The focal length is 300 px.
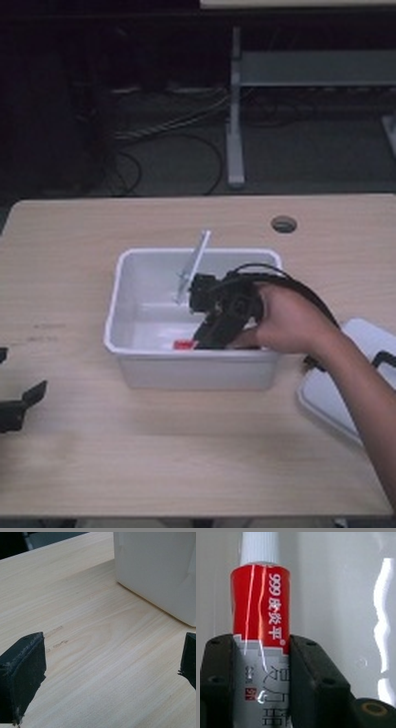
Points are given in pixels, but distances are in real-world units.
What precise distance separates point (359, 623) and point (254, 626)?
110 mm

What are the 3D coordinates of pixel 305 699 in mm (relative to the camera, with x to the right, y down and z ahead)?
(2, 19, 84)

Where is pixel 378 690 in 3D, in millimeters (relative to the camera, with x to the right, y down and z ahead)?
(47, 36, 194)

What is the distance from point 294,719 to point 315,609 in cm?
11.3

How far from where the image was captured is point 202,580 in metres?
0.195

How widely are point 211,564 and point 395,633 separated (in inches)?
4.90

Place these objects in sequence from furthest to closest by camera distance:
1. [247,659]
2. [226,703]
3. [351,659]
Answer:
[351,659] → [247,659] → [226,703]

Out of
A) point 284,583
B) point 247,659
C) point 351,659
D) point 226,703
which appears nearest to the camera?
point 226,703

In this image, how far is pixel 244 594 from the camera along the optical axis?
4.24 inches

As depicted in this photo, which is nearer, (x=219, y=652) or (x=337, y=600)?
(x=219, y=652)

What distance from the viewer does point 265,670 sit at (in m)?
0.095

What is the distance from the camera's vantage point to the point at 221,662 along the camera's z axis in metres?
0.084

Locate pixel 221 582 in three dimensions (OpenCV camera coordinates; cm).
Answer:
(-5.1, -3.2, 19.6)

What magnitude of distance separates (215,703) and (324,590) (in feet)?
0.456

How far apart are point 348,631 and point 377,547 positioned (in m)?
0.057

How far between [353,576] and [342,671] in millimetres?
61

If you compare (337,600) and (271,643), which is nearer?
(271,643)

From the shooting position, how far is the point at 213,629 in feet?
0.627

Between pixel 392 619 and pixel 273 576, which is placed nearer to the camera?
pixel 273 576

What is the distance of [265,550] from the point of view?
11.9 cm

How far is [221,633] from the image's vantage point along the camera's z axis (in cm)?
19.1

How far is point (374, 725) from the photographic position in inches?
2.70

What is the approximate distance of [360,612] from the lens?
200mm
